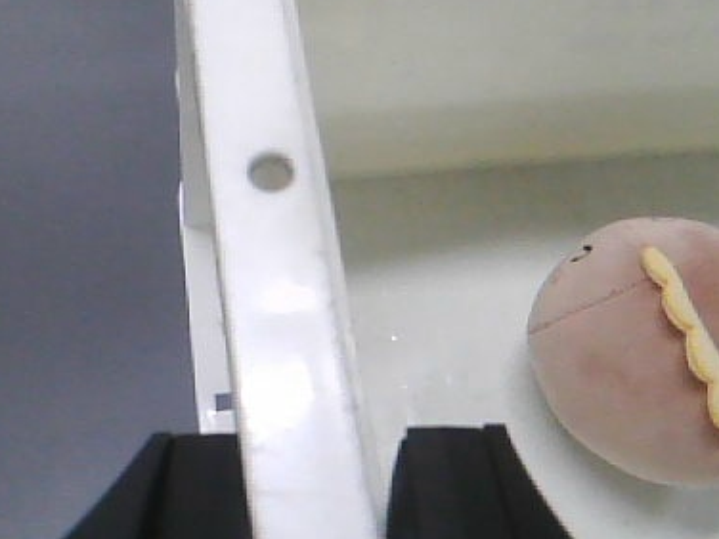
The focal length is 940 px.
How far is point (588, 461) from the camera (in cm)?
33.3
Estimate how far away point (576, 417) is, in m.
0.299
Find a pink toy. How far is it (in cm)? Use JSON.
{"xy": [660, 344], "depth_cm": 28.3}
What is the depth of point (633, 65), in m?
0.332
